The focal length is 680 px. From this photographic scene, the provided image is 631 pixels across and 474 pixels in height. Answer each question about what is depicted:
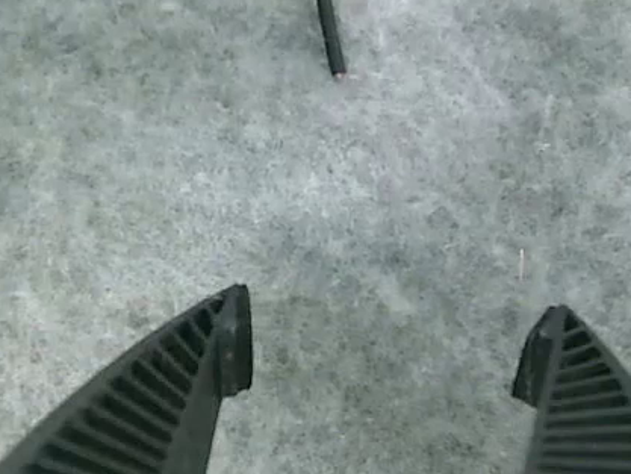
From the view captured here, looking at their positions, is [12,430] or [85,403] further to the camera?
[12,430]

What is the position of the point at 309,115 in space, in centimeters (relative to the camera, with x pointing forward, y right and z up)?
(15.3, -0.1, 2.7)

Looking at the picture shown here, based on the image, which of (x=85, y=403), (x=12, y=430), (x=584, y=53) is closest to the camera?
(x=85, y=403)

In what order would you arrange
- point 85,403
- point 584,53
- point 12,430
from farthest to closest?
point 584,53
point 12,430
point 85,403

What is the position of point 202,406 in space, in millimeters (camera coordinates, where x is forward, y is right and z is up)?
(106, -17, -26)

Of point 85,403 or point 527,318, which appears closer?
point 85,403

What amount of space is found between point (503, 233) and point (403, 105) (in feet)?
0.122

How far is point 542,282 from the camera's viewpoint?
0.513 ft

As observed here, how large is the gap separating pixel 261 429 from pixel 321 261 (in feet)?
0.123

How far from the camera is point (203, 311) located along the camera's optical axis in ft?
0.386

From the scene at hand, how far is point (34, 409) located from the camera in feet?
0.464

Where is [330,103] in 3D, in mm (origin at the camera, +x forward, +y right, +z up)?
(154, 3, 30)

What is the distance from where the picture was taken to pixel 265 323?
0.148 meters

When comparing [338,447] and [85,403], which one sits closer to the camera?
[85,403]

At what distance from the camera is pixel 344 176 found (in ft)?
0.502

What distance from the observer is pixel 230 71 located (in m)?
0.151

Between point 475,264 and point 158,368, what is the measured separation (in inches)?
3.11

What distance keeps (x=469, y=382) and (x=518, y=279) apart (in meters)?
0.026

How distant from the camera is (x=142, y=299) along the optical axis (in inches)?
5.72

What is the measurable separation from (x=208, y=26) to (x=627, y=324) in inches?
4.60

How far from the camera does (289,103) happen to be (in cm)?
15.3

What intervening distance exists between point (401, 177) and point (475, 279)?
28 mm

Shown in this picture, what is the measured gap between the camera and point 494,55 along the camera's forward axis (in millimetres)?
160
